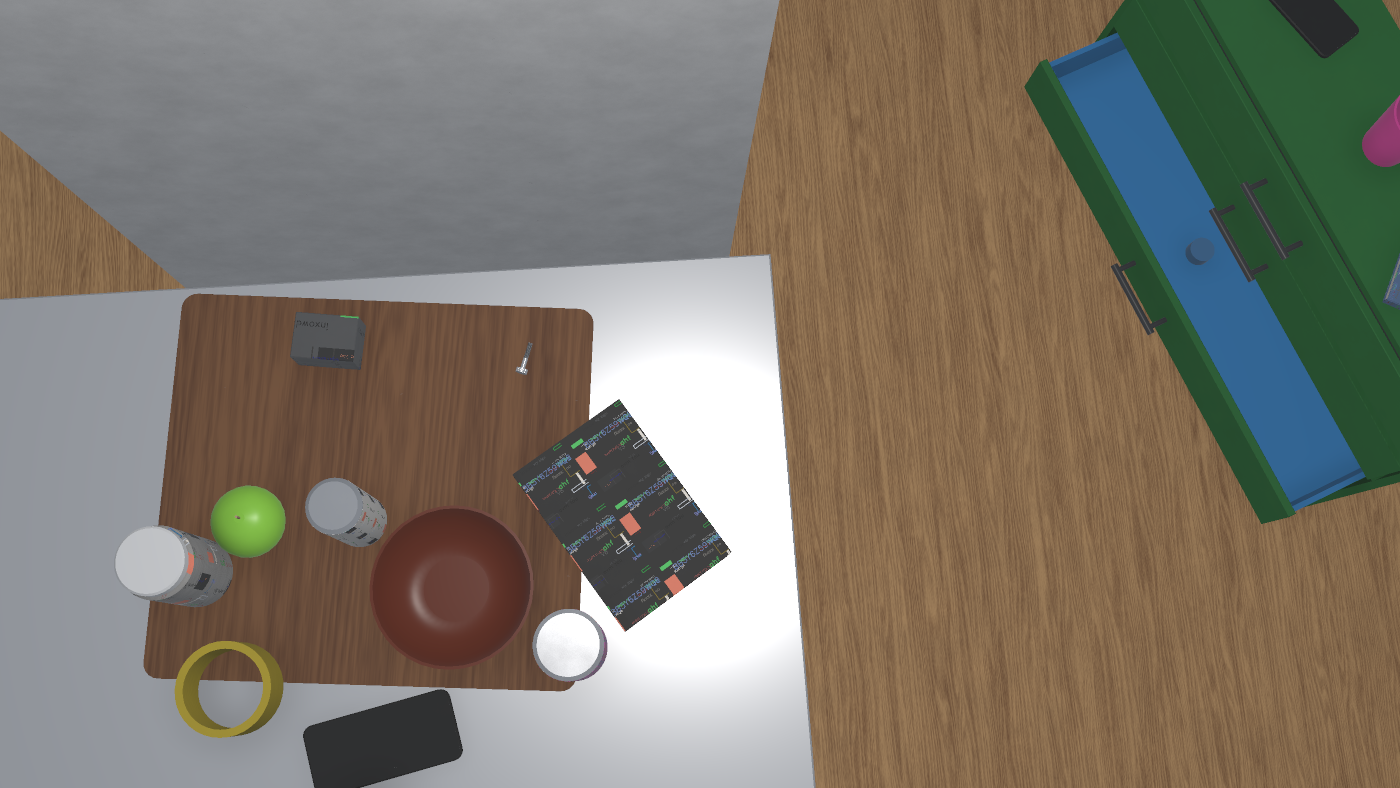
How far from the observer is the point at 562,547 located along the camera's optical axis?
1.441 metres

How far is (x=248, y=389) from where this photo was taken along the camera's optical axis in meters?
1.461

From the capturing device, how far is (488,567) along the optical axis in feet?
4.691

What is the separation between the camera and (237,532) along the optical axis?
1.369 m

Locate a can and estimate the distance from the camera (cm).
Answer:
(569, 645), 130.2 cm

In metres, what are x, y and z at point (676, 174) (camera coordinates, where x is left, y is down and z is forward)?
(0.031, -0.285, 1.836)

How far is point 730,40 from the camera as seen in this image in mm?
1459

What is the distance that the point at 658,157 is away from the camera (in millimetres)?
1772

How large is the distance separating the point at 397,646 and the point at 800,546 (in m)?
1.030

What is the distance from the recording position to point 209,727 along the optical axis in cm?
135.2

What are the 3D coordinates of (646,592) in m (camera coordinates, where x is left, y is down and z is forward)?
(0.053, 0.198, 1.412)

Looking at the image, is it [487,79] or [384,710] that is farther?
[487,79]

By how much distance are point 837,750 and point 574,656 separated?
104.7 cm

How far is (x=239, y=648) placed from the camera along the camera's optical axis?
4.470 feet

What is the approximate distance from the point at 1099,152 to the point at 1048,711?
2.915ft

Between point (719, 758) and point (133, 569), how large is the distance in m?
0.582

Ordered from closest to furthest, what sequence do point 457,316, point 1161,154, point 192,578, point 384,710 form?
1. point 192,578
2. point 384,710
3. point 457,316
4. point 1161,154

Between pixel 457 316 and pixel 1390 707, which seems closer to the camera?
pixel 457 316

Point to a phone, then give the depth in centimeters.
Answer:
[383, 742], 138.9 centimeters
